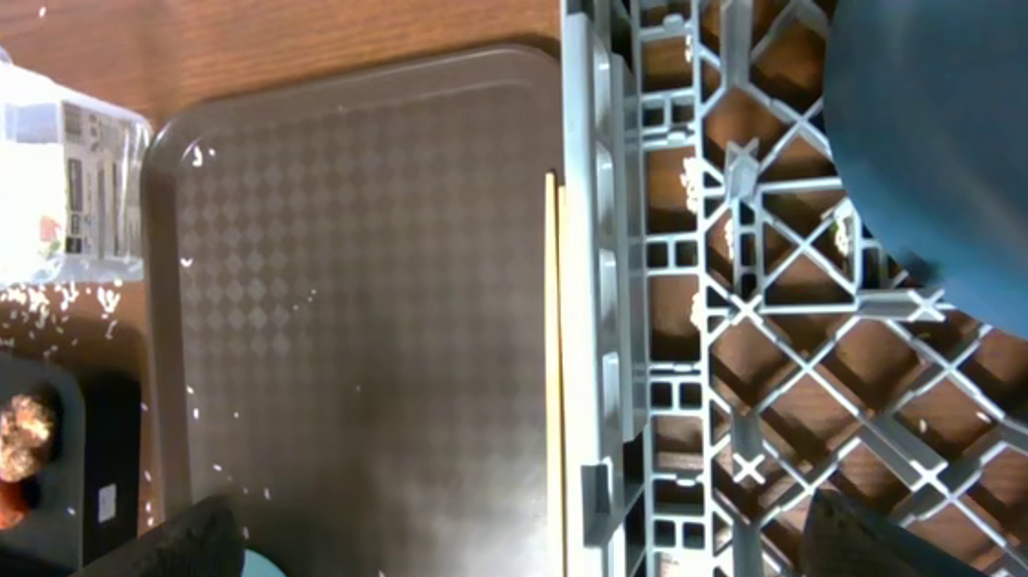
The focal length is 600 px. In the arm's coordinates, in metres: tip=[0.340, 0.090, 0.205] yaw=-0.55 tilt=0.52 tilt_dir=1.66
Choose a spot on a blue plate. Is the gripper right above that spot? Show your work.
Blue plate: pixel (992, 165)
Where the gripper would land: (664, 395)
Error right in the image: about 0.100 m
Error up in the image: about 0.081 m
Image right, in the arm's axes = (cos(yaw), sin(yaw)) = (cos(-0.55), sin(-0.55)) = (0.853, -0.523)
Image up, in the arm's axes = (-sin(yaw), cos(yaw)) = (0.523, 0.853)
Move = error right * image right + error up * image up = 0.100 * (0.853, -0.523) + 0.081 * (0.523, 0.853) = (0.128, 0.017) m
New position = tip + move = (0.340, 0.090) + (0.128, 0.017) = (0.468, 0.107) m
Distance to move = sqrt(0.128^2 + 0.017^2) = 0.129 m
Lined up (within 0.02 m)? 0.129 >= 0.02, so no
